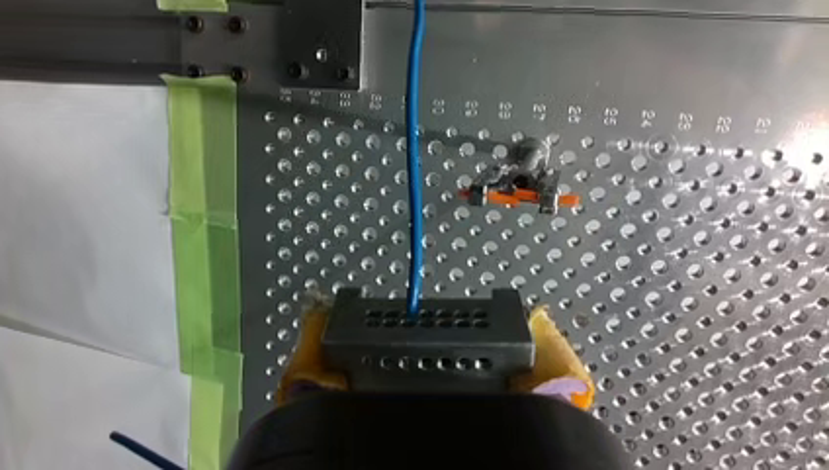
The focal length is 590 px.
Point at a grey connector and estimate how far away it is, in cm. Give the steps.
Position in the image: (427, 331)
Edge pixels: (323, 340), (532, 340)
Size in pixels = 532 - 323 = 209 px
True size ≈ 4.4 cm
Distance from the camera = focal length * true size / size in pixels = 590 * 4.4 / 209 = 12.4 cm
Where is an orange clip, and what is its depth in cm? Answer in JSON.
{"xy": [519, 192], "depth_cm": 20.4}
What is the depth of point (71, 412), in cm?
49.2
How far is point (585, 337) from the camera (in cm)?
37.3
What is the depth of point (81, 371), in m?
0.475
